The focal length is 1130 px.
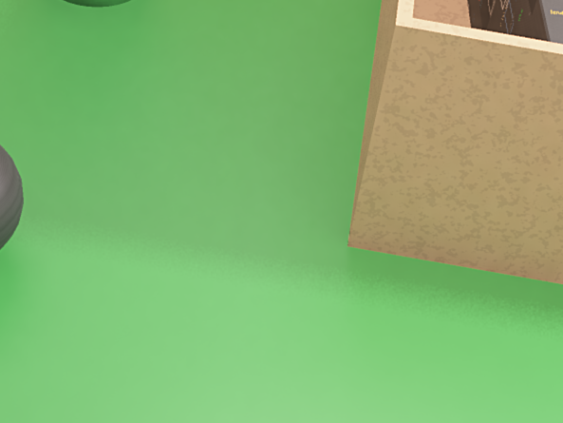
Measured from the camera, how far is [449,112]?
42.1cm

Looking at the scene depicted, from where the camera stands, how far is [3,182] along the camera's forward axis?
1.407 feet

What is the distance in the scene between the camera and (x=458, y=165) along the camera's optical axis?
440mm

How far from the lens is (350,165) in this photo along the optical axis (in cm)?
51.7

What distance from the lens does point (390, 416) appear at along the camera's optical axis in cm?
42.8

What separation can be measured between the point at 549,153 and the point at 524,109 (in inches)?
0.95

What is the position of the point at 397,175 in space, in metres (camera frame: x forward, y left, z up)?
(0.449, -0.046, 0.014)

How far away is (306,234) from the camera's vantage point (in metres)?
0.49

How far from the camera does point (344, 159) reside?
0.52 meters

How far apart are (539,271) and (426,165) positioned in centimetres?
7.7

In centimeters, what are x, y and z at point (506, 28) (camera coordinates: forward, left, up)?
(51.2, -10.3, 8.4)

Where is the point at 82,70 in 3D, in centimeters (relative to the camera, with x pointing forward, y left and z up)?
(54.2, 9.5, 6.7)

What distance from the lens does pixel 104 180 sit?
49.6cm

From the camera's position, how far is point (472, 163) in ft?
1.44
